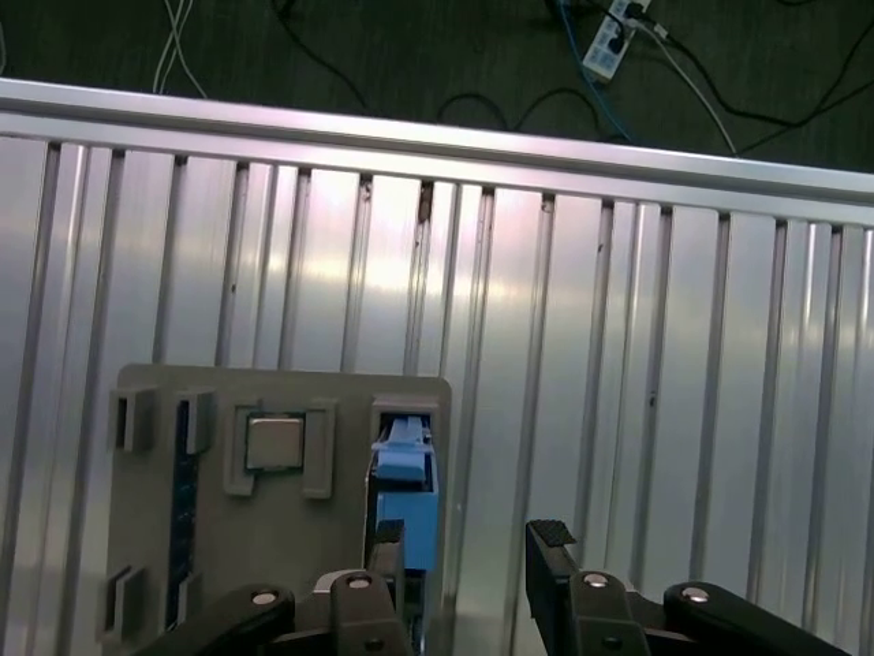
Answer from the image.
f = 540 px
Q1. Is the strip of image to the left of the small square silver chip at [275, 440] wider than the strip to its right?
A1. No.

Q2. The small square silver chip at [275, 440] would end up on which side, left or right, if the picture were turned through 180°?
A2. Right.

